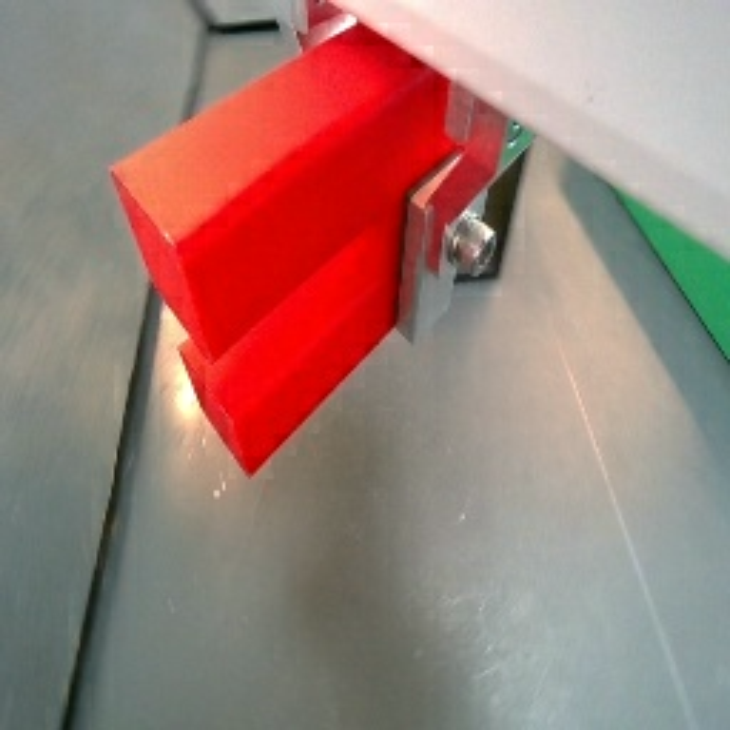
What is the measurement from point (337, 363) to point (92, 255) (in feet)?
0.68

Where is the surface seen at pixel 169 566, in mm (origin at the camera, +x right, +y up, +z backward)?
(-88, -70, -210)

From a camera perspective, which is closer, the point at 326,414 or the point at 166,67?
the point at 326,414

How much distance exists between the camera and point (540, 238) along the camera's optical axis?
0.31m

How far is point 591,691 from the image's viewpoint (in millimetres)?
182

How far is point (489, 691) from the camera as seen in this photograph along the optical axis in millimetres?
183

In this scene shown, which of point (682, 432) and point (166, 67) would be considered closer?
point (682, 432)

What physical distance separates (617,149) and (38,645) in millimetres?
226

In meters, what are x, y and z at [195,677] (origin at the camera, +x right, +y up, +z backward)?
(-0.069, -0.099, -0.188)

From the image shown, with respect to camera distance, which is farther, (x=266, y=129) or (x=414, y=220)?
(x=414, y=220)

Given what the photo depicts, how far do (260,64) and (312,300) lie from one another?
0.38 m

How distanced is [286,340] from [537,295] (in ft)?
0.71

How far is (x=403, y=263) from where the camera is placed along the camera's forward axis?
0.414 feet

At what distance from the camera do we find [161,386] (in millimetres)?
258

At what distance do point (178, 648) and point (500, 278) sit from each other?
24.0 centimetres

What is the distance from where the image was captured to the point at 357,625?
196 mm

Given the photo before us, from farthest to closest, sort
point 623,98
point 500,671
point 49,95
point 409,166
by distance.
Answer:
point 49,95, point 500,671, point 409,166, point 623,98

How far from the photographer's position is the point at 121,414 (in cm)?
23.6

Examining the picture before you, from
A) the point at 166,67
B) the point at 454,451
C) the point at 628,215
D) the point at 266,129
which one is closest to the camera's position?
the point at 266,129

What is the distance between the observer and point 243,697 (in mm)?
185

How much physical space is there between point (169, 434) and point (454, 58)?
0.22m

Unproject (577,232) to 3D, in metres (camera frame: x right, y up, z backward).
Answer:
(0.154, 0.071, -0.309)

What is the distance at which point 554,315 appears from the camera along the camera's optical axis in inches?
10.82
